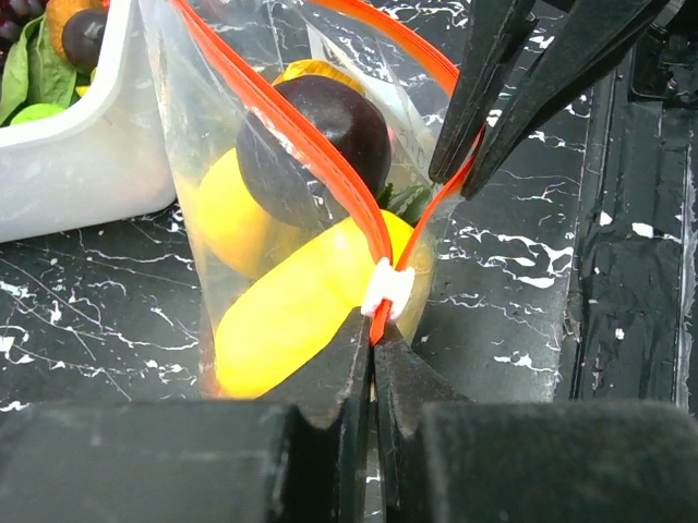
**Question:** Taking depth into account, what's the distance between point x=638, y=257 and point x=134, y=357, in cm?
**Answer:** 40.6 cm.

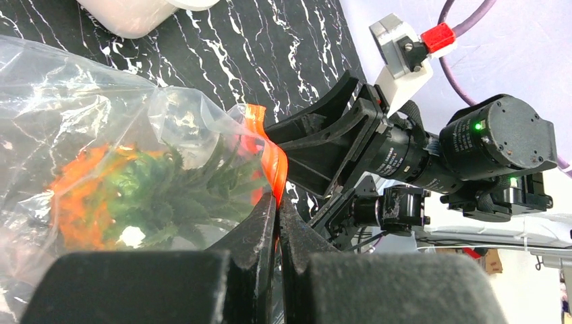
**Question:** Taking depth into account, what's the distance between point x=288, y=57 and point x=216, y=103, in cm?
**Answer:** 18.7 cm.

